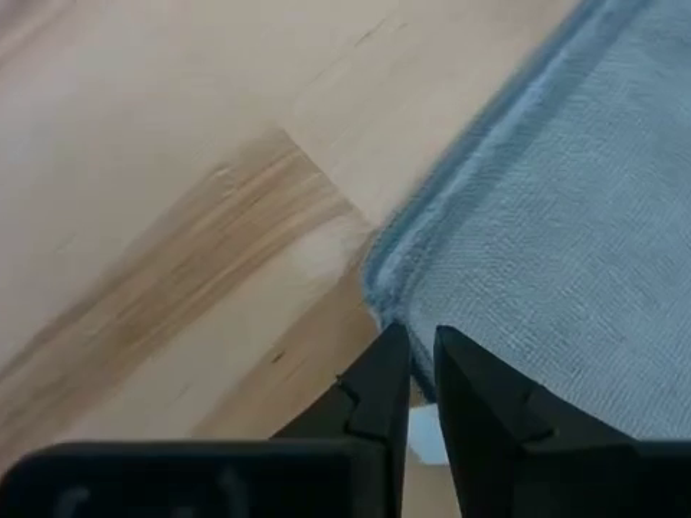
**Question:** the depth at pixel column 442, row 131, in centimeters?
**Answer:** 13.3 centimeters.

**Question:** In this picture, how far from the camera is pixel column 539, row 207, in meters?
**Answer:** 0.138 meters.

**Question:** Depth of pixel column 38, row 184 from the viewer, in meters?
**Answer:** 0.114 meters.

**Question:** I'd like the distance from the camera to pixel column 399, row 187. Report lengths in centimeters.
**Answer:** 13.1 centimeters.

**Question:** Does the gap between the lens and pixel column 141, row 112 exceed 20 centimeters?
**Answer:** No.

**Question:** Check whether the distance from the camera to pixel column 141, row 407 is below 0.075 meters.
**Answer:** No.

